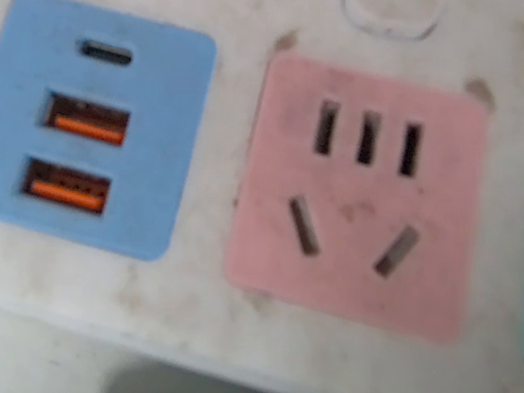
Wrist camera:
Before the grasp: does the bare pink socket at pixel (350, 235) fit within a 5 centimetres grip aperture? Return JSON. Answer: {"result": true}
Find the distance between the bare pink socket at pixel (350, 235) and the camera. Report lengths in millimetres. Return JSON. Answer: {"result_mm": 76}
